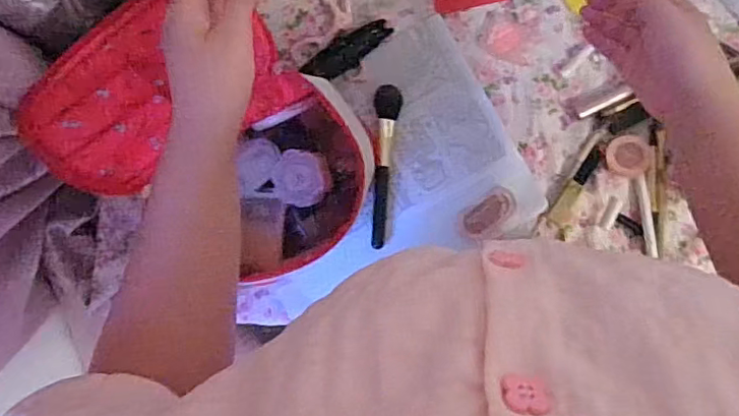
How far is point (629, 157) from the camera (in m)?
0.598
